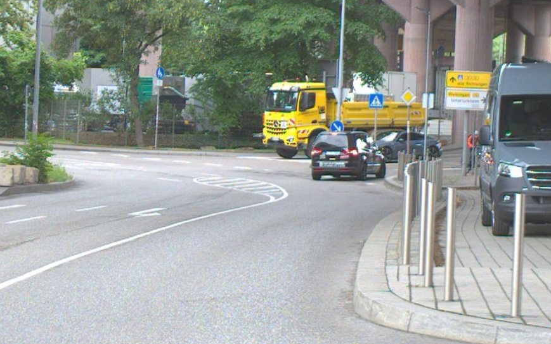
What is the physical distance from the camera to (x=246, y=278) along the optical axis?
22978 millimetres

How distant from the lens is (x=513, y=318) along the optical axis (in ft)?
54.2

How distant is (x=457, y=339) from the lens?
16.0m

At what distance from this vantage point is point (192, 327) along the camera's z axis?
56.7 feet

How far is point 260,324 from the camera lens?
17.7 meters

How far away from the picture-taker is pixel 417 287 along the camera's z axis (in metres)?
19.3

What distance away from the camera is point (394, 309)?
17.5 metres

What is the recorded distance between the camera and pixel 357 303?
19.8 metres

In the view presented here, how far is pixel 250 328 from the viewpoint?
17.2 metres
